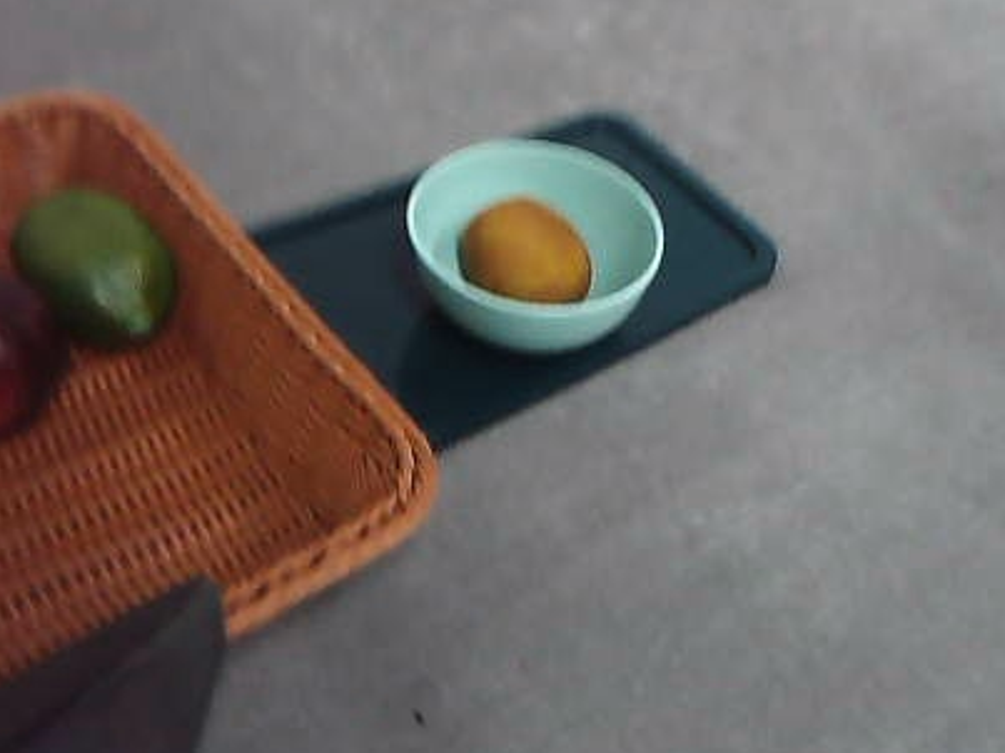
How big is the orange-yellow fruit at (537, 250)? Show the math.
Real size ≈ 6.1 cm
Edge pixels: (460, 250), (587, 250)
Size in pixels = 587 - 460 = 127 px
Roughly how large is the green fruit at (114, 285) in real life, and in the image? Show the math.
Real size ≈ 7.4 cm
Edge pixels: (46, 198), (154, 336)
Size in pixels = √((154 - 46)² + (336 - 198)²) = 175 px
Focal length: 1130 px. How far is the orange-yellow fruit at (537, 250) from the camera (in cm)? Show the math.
Distance from the camera = focal length × real size / size in pixels = 1130 × 6.1 / 127 = 54.3 cm
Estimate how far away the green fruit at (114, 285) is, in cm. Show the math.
Distance from the camera = focal length × real size / size in pixels = 1130 × 7.4 / 175 = 47.8 cm
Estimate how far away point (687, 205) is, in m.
0.65
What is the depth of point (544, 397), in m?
0.53
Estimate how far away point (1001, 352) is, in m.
0.61
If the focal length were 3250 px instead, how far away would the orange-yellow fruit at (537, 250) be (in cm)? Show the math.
Distance from the camera = focal length × real size / size in pixels = 3250 × 6.1 / 127 = 156.1 cm
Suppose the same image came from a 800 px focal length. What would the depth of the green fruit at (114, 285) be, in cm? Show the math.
Distance from the camera = focal length × real size / size in pixels = 800 × 7.4 / 175 = 33.8 cm
